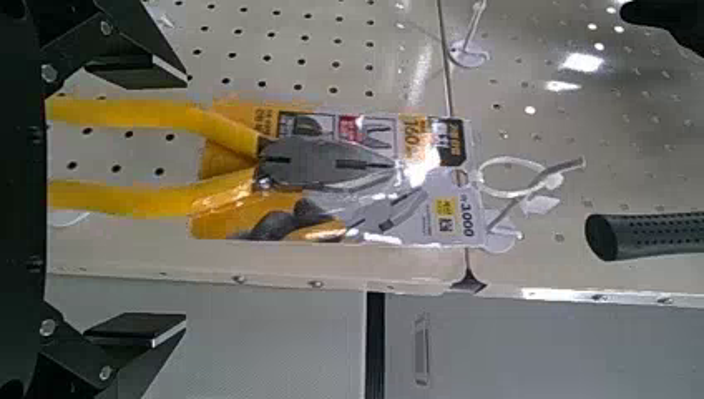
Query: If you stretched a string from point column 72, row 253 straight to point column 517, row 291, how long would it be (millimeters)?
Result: About 288 mm, straight-line.
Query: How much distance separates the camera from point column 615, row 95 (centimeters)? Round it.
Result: Roughly 32 cm.
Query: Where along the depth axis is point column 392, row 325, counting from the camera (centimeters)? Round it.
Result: Estimated at 28 cm.
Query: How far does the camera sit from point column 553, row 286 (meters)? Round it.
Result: 0.24 m, roughly.
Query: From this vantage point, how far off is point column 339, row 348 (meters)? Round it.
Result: About 0.24 m from the camera.
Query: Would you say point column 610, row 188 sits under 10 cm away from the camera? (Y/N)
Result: N.
